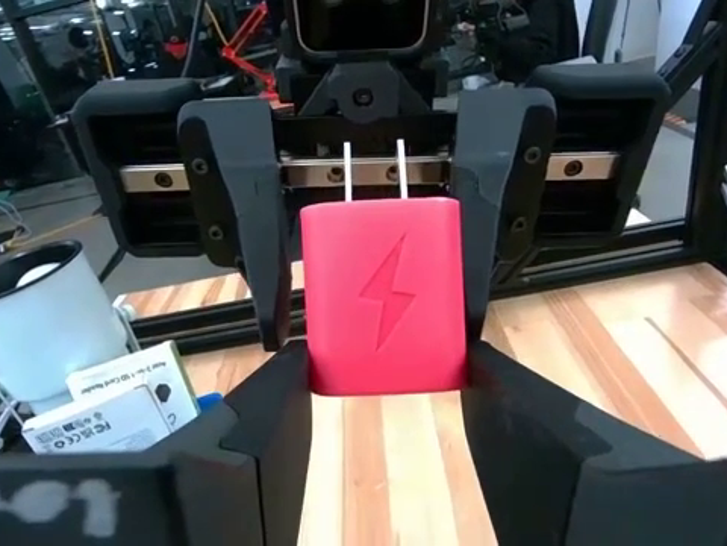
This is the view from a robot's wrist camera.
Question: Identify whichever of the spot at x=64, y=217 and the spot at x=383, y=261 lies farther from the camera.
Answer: The spot at x=64, y=217 is farther.

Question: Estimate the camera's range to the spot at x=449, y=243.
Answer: Estimated at 3.9 inches.

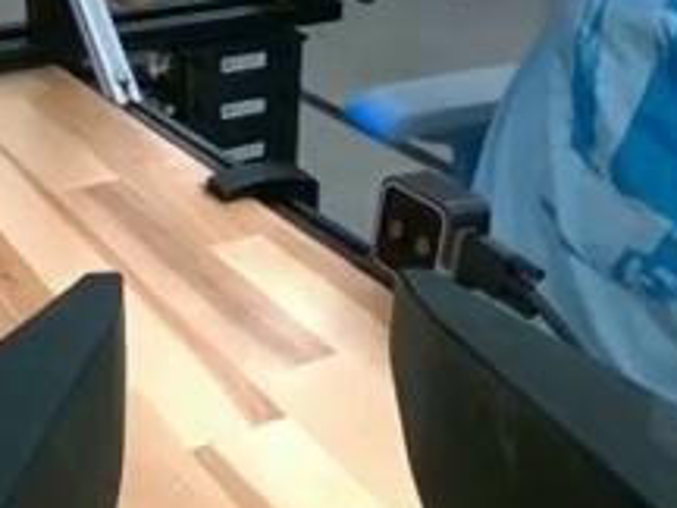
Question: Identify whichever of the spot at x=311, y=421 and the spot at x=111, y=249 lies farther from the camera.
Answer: The spot at x=111, y=249 is farther.

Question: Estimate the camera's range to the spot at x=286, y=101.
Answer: Estimated at 38.3 inches.

